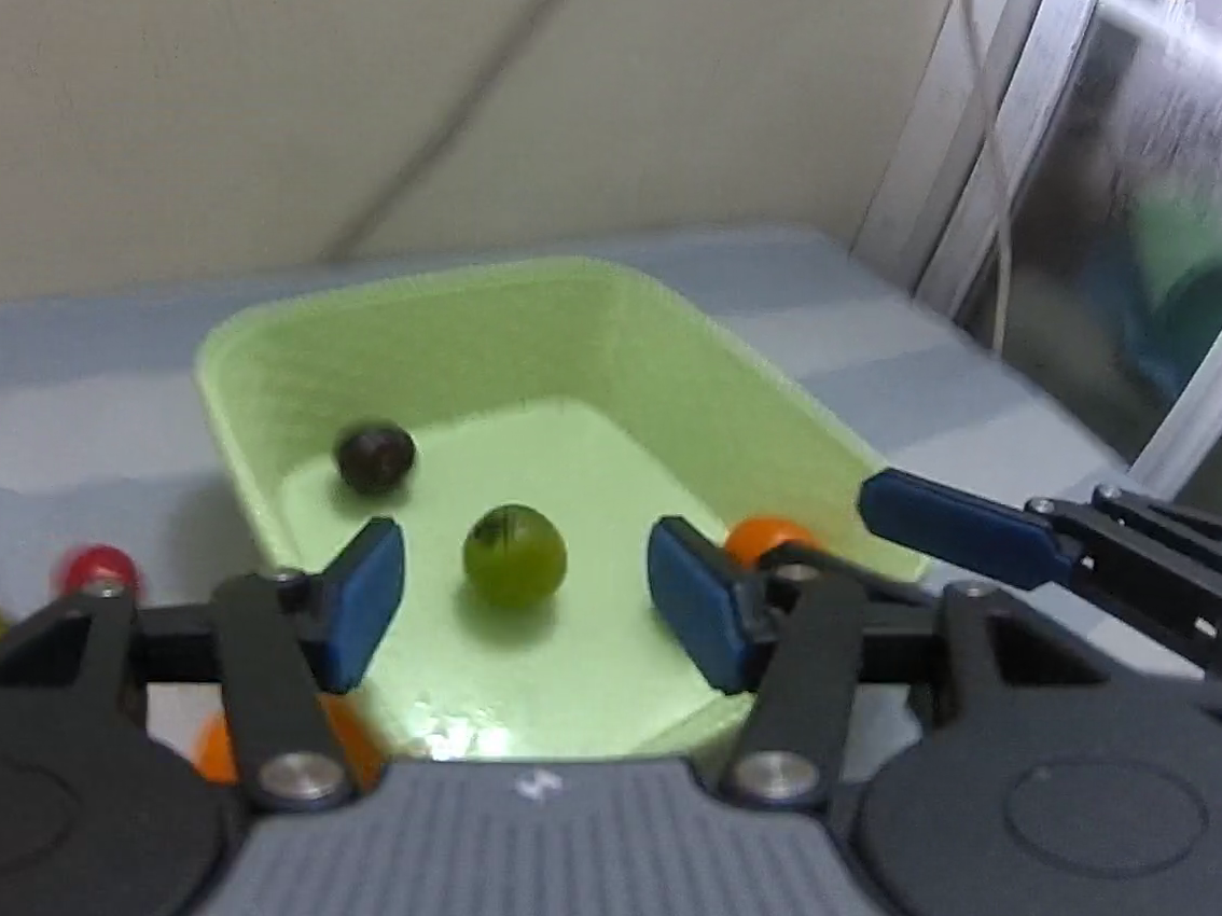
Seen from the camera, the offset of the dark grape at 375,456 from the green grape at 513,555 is 1.7 in left, 0.9 in up and 1.0 in forward.
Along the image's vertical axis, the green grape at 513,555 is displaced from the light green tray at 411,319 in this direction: down.
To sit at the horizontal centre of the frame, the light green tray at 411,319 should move right.
